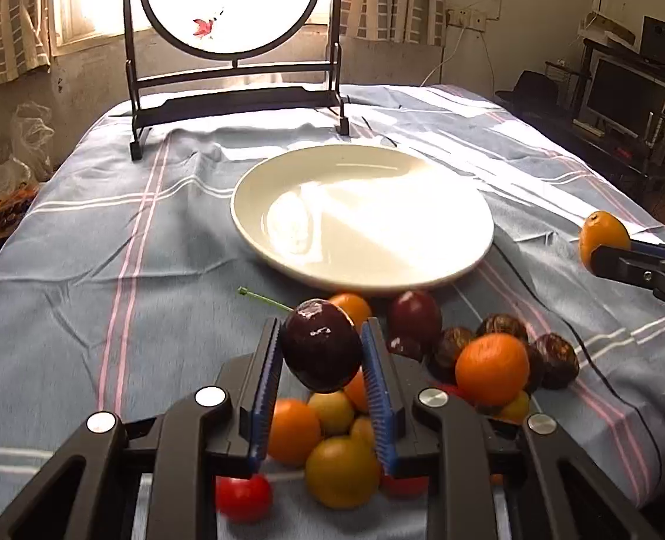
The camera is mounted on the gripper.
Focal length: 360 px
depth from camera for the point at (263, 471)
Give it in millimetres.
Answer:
Approximately 181 millimetres.
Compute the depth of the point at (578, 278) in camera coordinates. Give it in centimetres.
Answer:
Somewhere near 32 centimetres.
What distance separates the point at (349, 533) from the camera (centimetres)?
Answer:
15 centimetres or so.
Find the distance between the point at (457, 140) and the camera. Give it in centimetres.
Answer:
Around 59 centimetres.
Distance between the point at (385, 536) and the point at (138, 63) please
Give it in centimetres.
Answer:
Approximately 138 centimetres.
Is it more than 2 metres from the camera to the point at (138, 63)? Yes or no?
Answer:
no
